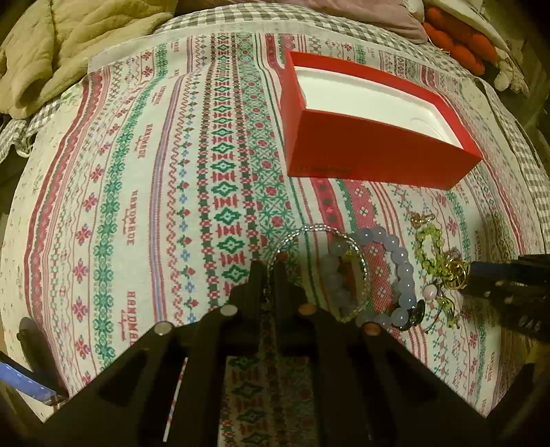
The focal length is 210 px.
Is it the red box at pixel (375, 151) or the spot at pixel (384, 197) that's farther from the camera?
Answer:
the spot at pixel (384, 197)
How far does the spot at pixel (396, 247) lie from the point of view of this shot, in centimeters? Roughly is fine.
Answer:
roughly 13 cm
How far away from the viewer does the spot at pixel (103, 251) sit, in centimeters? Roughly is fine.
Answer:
roughly 11 cm
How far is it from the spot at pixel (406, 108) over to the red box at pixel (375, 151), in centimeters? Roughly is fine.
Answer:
roughly 9 cm
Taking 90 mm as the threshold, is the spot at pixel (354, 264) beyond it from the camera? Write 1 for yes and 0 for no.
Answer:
1
